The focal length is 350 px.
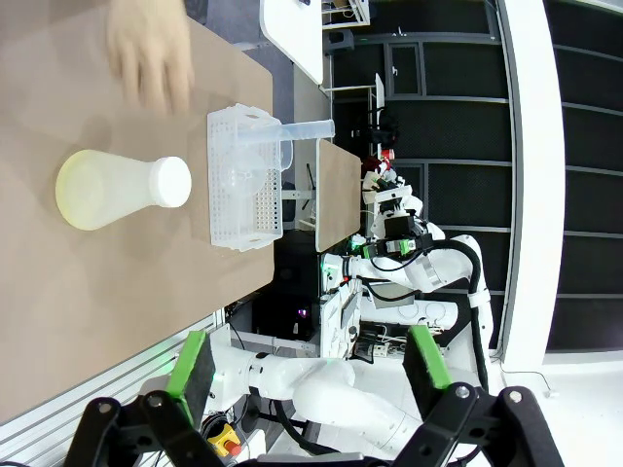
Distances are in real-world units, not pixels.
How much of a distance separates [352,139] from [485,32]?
2.841 metres

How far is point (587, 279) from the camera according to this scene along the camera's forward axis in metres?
4.015

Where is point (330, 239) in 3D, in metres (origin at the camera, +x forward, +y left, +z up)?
(2.074, -0.124, 0.004)

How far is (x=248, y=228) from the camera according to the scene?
0.852m

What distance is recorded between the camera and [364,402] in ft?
2.289

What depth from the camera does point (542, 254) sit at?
13.548ft

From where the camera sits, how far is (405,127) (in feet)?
16.017

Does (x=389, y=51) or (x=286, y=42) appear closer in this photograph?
(x=286, y=42)

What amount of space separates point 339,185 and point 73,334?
1.959m

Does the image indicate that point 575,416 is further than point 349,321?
Yes

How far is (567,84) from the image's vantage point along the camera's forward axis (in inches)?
146.68

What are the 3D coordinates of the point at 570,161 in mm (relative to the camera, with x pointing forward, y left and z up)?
(3889, -3657, 1098)

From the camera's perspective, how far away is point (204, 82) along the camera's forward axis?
63.9cm

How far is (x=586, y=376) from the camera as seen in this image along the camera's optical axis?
12.280 ft

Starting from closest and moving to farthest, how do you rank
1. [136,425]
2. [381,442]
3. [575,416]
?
1. [136,425]
2. [381,442]
3. [575,416]

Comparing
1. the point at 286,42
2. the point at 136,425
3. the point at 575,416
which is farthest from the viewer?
the point at 575,416

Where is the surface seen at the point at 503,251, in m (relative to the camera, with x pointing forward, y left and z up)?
(4.597, -2.822, -0.161)

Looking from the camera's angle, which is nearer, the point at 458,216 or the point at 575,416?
the point at 575,416

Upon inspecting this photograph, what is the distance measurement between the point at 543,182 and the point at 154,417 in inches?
203.73

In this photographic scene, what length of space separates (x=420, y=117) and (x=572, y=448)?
481.2cm

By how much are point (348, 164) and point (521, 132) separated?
3.277 m

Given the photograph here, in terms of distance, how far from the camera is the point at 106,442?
0.078 meters

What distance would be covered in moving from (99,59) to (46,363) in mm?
411
